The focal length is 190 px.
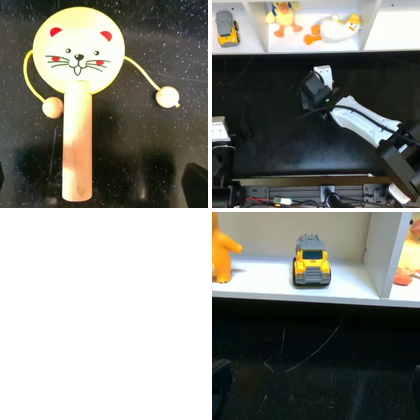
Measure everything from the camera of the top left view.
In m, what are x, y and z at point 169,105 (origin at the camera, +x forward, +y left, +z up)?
(0.106, -0.036, -0.001)

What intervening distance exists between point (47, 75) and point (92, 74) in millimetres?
24

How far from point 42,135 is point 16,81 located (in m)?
0.036

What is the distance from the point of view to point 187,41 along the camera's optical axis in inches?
4.61

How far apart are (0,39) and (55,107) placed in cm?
5.5

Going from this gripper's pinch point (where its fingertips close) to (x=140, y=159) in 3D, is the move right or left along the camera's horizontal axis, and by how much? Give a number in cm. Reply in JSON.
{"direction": "right", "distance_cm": 2.7}

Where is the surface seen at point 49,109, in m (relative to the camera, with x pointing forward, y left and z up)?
(0.100, 0.029, -0.003)

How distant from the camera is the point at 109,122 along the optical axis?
0.363 ft

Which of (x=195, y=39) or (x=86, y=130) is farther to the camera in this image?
(x=195, y=39)

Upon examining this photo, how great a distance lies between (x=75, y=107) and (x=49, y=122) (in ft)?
0.075

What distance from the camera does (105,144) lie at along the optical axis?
110 mm

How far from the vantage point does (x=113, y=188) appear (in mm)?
109

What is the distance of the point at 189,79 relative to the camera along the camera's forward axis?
11.6 centimetres

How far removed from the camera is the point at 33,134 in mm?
107

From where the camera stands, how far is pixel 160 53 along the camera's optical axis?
0.379 ft

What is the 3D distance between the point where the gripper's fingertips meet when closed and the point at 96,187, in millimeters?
17

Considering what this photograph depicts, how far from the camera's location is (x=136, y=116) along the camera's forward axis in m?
0.112

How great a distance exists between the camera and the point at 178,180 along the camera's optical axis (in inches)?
4.38

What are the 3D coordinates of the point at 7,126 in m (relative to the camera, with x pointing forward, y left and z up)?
(0.107, 0.056, -0.013)

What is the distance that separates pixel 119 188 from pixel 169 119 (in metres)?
0.049

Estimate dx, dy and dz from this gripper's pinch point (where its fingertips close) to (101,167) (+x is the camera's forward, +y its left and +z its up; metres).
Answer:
(0.012, -0.004, -0.001)
